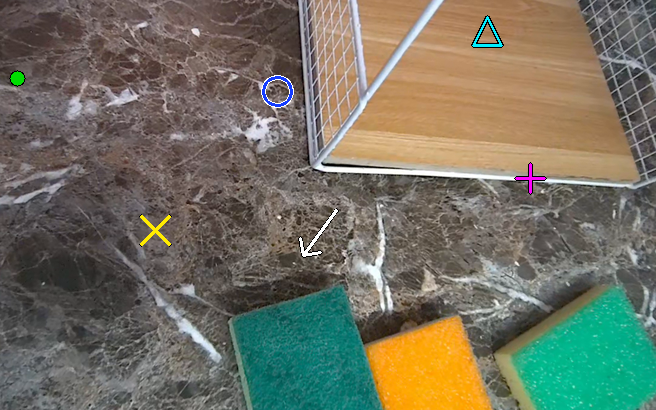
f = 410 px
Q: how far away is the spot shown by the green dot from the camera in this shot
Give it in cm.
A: Seen from the camera, the spot shown by the green dot lies at a depth of 23.5 centimeters.
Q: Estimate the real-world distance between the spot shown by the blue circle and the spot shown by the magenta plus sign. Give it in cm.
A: The distance from the spot shown by the blue circle to the spot shown by the magenta plus sign is 21.5 centimeters.
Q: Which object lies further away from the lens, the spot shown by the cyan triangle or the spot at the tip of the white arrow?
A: When the spot shown by the cyan triangle and the spot at the tip of the white arrow are compared by camera distance, the farther is the spot shown by the cyan triangle.
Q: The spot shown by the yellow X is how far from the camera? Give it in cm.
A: The range from the camera to the spot shown by the yellow X is 23.6 centimeters.
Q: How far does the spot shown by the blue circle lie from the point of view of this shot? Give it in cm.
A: The spot shown by the blue circle lies at roughly 29.8 centimeters from the camera.
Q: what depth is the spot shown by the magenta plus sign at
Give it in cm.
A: The camera depth at the spot shown by the magenta plus sign is 35.0 centimeters.
